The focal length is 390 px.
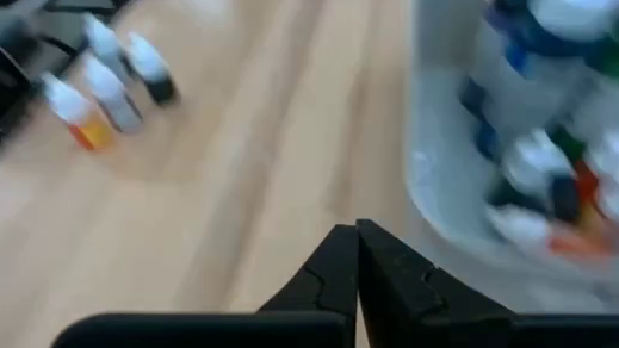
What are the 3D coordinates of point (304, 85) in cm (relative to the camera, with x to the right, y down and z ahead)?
(-0.3, -6.3, 27.1)

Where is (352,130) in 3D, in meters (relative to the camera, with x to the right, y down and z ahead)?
(0.027, -0.027, 0.241)

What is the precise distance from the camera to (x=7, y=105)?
0.839ft

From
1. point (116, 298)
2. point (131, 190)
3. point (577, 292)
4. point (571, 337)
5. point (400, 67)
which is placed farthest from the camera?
point (400, 67)

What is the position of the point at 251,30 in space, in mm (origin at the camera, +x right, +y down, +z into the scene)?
(-48, -119, 319)

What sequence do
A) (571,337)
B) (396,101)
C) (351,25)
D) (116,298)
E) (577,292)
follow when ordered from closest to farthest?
(571,337), (577,292), (116,298), (396,101), (351,25)

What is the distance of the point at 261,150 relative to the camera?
23.8 centimetres

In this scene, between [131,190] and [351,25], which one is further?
[351,25]

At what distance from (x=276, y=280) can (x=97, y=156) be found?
14.7 cm

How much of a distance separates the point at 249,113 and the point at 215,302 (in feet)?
0.41

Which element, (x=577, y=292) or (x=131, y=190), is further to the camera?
(x=131, y=190)

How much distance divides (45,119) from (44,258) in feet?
0.38

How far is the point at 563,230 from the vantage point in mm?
177

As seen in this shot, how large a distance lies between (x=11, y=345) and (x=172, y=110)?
0.16 meters

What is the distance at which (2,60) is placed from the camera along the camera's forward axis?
252 millimetres

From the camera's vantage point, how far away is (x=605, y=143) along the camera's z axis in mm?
176

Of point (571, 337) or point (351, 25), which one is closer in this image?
point (571, 337)

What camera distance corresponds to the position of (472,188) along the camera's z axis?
0.21m

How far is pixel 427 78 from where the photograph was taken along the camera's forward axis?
10.34 inches

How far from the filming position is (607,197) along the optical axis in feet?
0.54

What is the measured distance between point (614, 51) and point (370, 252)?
0.16 metres

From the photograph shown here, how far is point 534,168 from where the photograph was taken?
0.17 metres

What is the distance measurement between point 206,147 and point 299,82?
8.1 centimetres
